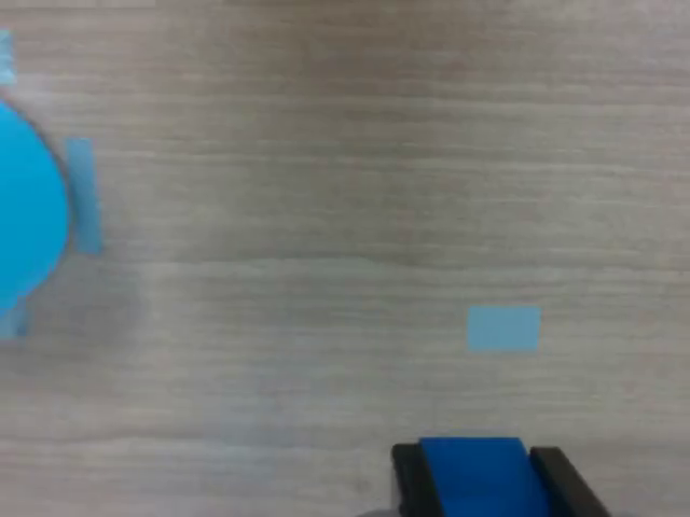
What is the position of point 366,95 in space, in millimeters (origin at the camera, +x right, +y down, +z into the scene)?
(8, -58, 231)

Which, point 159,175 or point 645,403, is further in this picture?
point 645,403

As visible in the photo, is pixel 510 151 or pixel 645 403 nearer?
pixel 510 151

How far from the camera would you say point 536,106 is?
23.0cm

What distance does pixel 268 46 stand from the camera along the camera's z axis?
0.226 meters

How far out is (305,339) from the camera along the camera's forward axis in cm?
26.4

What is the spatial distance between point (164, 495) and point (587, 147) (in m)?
0.225

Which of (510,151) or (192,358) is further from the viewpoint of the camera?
(192,358)

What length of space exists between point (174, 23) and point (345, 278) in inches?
4.28

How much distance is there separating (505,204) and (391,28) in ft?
0.244

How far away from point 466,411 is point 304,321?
3.04 inches

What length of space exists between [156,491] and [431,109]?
19.9cm

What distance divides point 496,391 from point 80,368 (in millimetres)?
169

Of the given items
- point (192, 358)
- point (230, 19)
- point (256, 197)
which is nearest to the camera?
point (230, 19)

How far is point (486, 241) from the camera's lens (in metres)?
0.248

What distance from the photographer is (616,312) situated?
25.6 cm

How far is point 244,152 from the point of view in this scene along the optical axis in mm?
238

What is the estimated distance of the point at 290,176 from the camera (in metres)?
0.241

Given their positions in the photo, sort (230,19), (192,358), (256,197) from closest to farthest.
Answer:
(230,19) < (256,197) < (192,358)

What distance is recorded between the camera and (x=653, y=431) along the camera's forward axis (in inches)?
10.76

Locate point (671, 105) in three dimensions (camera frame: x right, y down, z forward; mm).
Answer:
(113, -54, 229)

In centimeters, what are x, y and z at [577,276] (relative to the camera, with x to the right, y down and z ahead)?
(8.9, 0.6, 25.2)

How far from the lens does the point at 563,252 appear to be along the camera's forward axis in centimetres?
24.8
